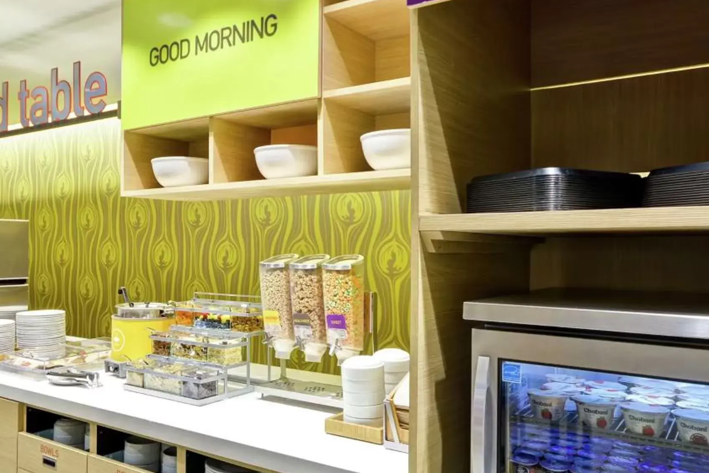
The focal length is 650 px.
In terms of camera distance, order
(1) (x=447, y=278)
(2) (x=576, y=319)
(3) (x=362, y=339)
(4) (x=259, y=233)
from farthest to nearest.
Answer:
(4) (x=259, y=233)
(3) (x=362, y=339)
(1) (x=447, y=278)
(2) (x=576, y=319)

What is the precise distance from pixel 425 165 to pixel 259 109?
0.90 metres

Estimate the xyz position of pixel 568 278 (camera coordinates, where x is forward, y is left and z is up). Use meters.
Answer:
(1.72, -0.54, -0.11)

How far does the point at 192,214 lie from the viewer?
2.98m

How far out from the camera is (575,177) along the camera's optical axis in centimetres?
121

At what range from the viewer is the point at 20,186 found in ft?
12.7

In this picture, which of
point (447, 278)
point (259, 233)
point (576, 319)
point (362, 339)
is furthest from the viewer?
point (259, 233)

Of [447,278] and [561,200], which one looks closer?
[561,200]

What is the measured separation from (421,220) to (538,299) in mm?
298

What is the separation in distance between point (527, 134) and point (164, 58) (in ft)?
4.26

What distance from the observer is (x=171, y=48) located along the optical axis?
7.43 feet

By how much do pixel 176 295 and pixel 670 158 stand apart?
7.26 feet

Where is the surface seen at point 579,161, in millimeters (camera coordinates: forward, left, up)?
(1708, -562, 187)

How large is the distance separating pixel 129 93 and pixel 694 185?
76.6 inches

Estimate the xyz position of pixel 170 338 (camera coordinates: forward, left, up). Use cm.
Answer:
(224, 65, -36)

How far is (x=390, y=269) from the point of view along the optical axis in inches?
93.9

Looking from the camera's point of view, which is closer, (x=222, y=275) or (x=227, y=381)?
(x=227, y=381)

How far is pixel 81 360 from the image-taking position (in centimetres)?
261

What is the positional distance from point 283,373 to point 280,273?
1.74 ft

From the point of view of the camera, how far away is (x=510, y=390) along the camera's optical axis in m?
1.31

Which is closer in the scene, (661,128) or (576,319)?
(576,319)

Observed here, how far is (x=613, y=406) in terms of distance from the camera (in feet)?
4.18

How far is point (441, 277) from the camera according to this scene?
1.41 metres
